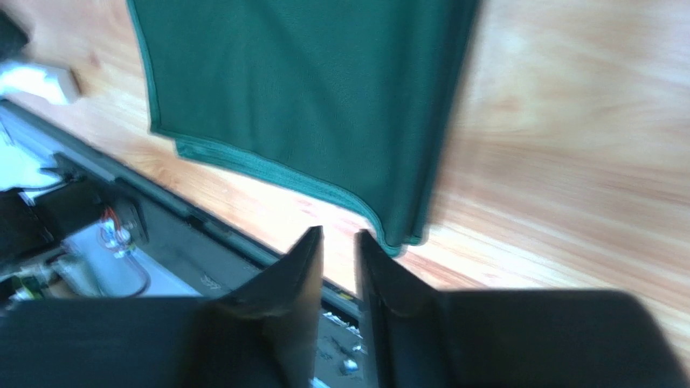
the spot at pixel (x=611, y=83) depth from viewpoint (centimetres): 12
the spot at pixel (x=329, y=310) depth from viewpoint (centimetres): 30
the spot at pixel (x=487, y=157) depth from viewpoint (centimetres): 16
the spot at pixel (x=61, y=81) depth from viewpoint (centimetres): 35
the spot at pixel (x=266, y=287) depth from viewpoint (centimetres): 8
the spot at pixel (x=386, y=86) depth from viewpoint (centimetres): 17
